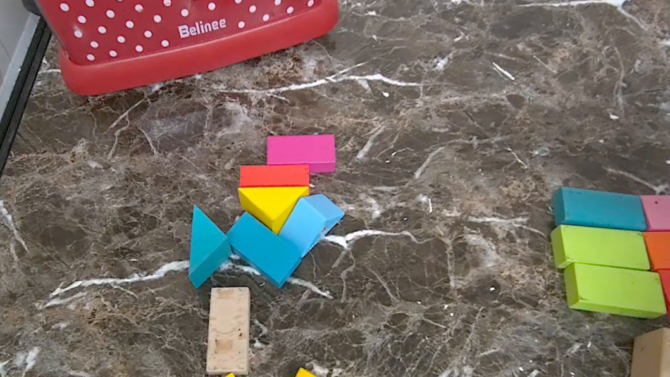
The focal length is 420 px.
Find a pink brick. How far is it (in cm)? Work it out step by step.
Pixel: (290, 151)
Edge pixels: (267, 154), (335, 154)
Size in pixels = 335 − 267 = 68 px
Real size ≈ 6.0 cm
Distance = focal length × real size / size in pixels = 420 × 6.0 / 68 = 37.1 cm
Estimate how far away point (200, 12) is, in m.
0.371
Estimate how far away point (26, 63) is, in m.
0.517
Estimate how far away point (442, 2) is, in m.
0.458
